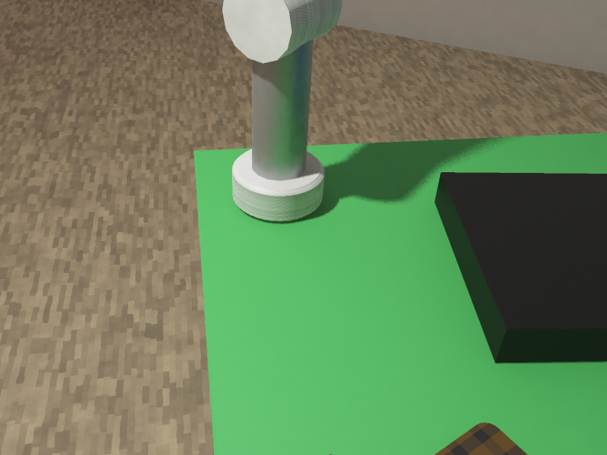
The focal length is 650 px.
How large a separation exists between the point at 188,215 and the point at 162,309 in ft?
1.14

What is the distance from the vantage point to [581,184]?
0.59 m

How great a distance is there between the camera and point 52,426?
1185 millimetres

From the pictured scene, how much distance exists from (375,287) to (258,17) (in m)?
0.23

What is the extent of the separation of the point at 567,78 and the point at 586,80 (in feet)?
0.23

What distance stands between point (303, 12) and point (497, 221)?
0.23 metres

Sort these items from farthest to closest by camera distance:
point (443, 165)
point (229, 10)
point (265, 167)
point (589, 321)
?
point (443, 165)
point (265, 167)
point (229, 10)
point (589, 321)

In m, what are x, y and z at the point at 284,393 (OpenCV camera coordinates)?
(-0.012, 0.111, 0.433)

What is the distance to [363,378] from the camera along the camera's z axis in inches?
17.56

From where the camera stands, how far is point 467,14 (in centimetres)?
264.0

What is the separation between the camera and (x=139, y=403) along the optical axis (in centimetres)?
123.5

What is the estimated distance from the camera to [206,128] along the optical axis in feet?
6.82

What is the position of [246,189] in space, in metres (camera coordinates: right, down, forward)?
(-0.050, -0.033, 0.568)

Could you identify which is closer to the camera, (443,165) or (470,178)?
(470,178)

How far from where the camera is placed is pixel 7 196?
1.74 m

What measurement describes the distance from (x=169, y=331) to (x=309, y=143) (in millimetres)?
867

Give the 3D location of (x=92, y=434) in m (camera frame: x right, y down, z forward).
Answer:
(-0.384, 0.377, 1.176)

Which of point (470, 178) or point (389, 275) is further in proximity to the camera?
point (470, 178)

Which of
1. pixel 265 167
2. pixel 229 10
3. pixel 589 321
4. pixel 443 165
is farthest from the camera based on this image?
pixel 443 165

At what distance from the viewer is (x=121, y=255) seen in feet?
5.15

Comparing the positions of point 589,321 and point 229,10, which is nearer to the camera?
point 589,321

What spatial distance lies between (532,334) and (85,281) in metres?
1.24

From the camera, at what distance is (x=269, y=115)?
53.3cm
